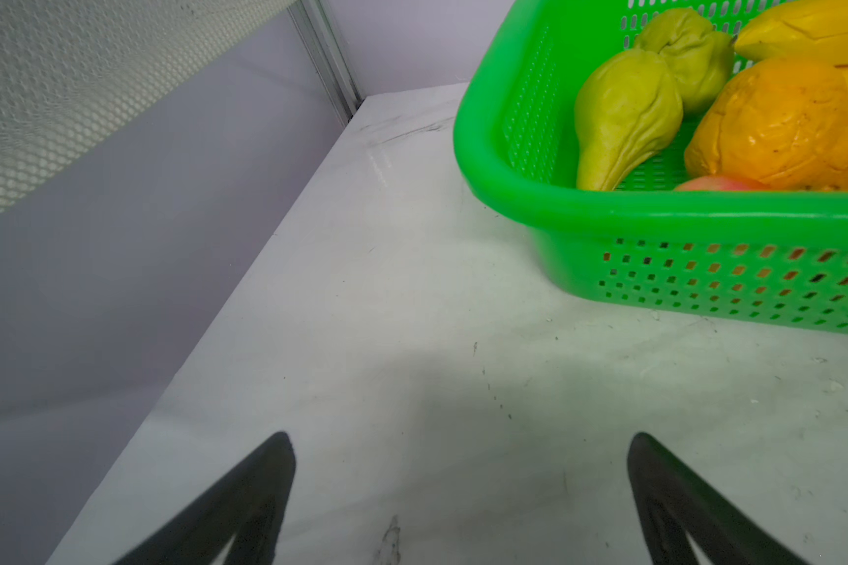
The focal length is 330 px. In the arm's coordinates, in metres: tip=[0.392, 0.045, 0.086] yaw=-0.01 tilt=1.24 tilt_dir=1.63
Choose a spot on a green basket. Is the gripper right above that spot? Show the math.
Green basket: pixel (834, 262)
Where the gripper would land: (494, 508)
Offset right in the image ≈ 0.133 m
Offset up in the image ≈ 0.050 m
Image right, in the arm's axes = (cos(yaw), sin(yaw)) = (cos(-0.01), sin(-0.01)) = (1.000, -0.010)
Image up, in the arm's axes = (-sin(yaw), cos(yaw)) = (0.010, 1.000)
Move = offset right × image right + offset up × image up = 0.133 × (1.000, -0.010) + 0.050 × (0.010, 1.000) = (0.134, 0.049) m
Target = tip + move = (0.392, 0.045) + (0.134, 0.049) = (0.526, 0.094) m
Length of the move = √(0.134² + 0.049²) = 0.143 m
Lined up (within 0.02 m)? 0.143 ≥ 0.02, so no
